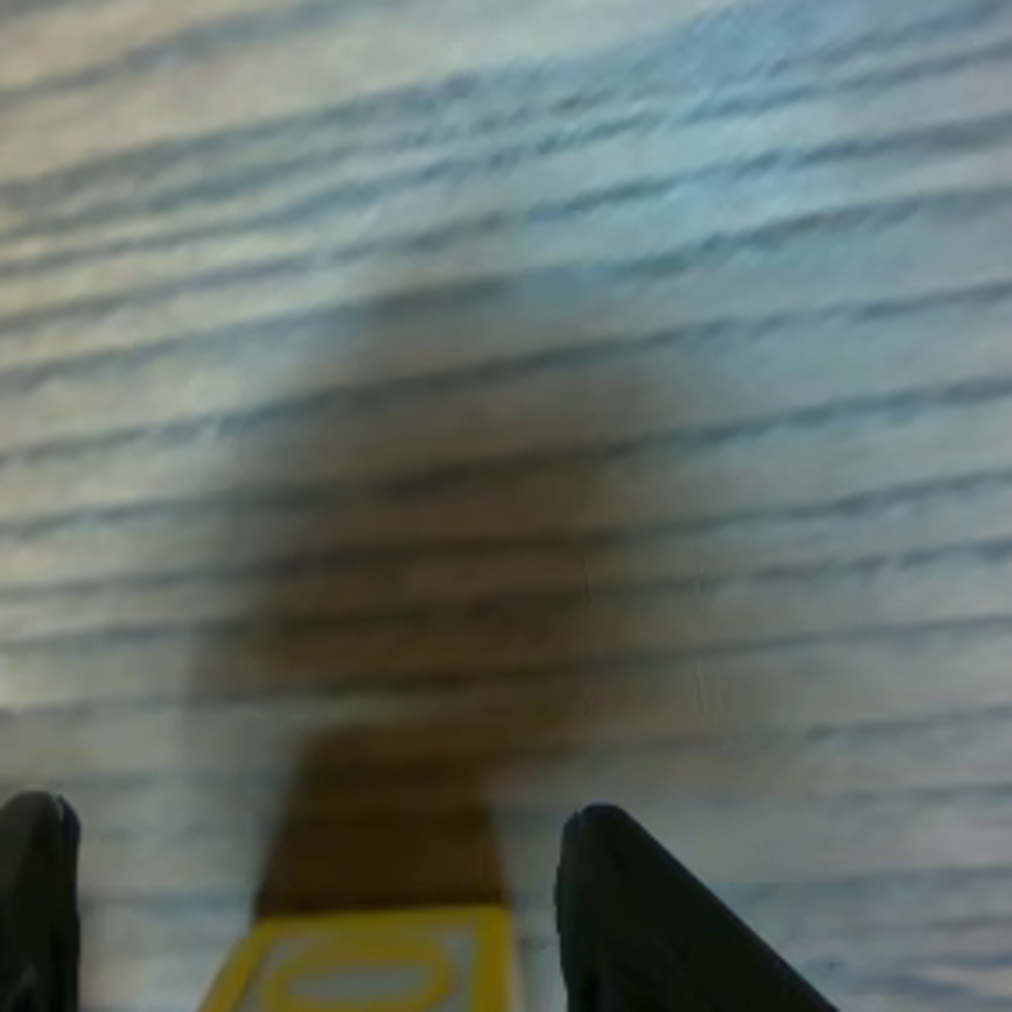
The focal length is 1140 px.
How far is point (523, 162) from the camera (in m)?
0.12
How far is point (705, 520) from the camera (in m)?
0.12
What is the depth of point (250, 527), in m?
0.13
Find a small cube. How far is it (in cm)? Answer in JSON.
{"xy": [362, 992], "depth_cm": 10.6}
